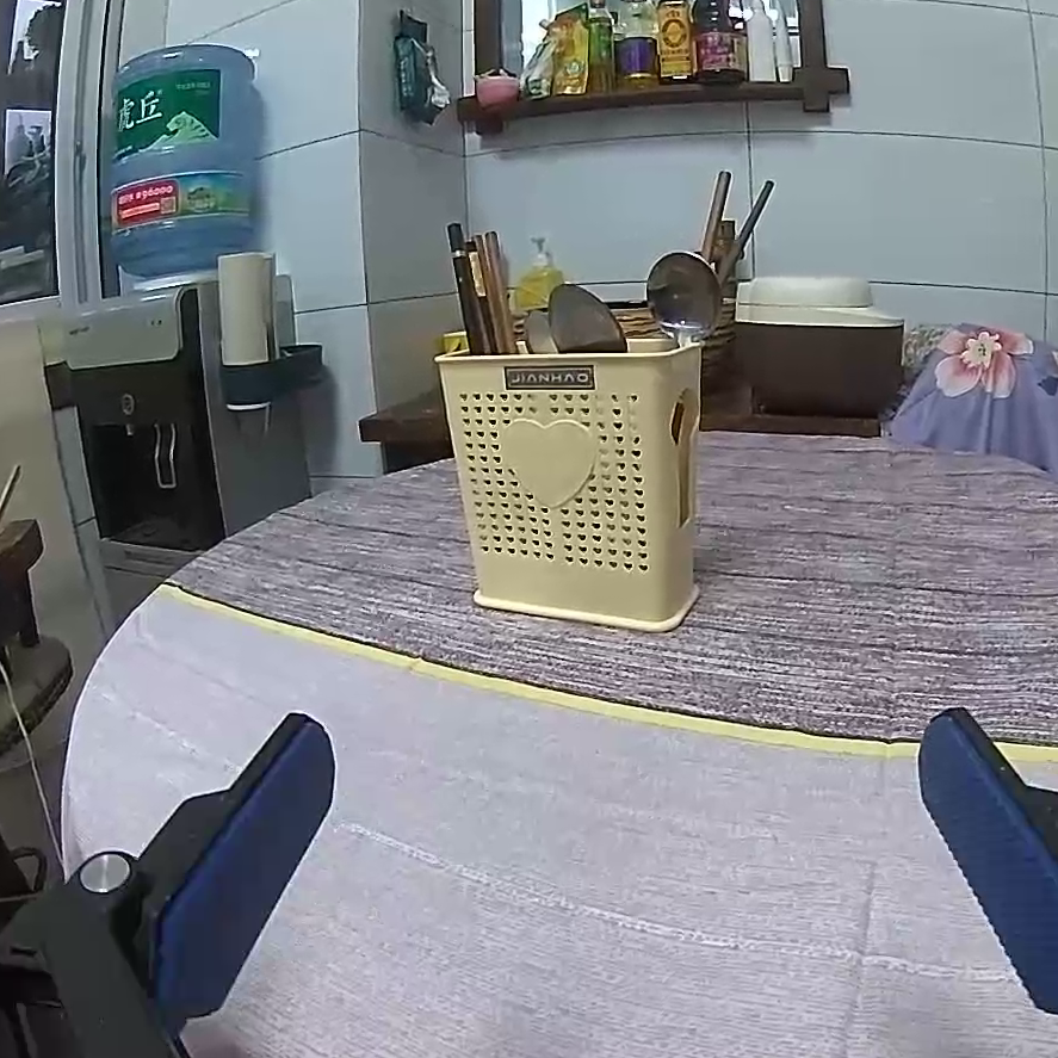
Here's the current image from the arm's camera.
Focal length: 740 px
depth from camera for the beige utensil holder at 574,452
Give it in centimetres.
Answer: 38.8 cm
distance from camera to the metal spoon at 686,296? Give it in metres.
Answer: 0.379 m
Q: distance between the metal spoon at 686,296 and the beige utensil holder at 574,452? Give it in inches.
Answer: 4.0 in
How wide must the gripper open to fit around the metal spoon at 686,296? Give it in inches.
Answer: 1.5 in
